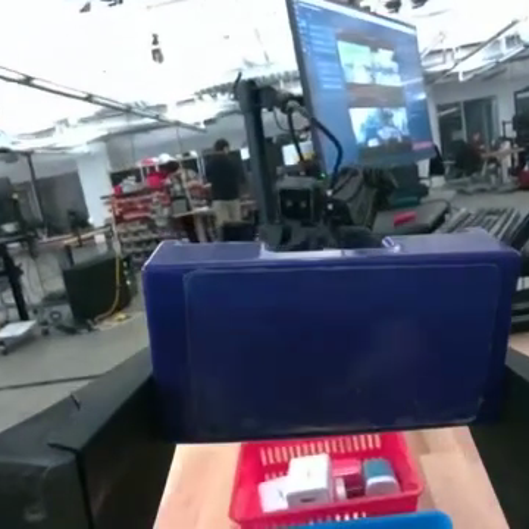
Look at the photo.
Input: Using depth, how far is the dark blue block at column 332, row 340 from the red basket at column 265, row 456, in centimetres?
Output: 42.4 cm.
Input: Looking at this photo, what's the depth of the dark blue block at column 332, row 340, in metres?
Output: 0.084 m.
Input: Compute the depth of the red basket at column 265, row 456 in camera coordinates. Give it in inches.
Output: 18.5 in.
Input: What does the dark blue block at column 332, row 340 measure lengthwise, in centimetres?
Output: 6.3 cm.
